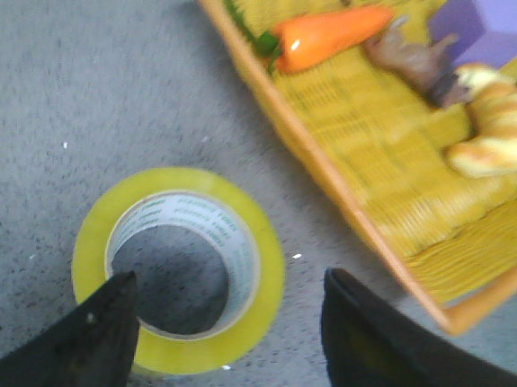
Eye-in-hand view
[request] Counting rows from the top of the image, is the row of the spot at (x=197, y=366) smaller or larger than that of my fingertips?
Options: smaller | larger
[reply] larger
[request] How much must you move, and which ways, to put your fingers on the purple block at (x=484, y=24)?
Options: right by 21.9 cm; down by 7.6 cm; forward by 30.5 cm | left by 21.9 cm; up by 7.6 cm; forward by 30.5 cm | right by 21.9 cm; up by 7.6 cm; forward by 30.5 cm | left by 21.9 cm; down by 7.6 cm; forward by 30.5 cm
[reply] right by 21.9 cm; up by 7.6 cm; forward by 30.5 cm
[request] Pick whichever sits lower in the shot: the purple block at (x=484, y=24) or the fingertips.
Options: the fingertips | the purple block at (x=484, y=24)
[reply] the fingertips
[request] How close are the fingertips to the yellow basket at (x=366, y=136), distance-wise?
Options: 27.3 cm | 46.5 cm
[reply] 27.3 cm
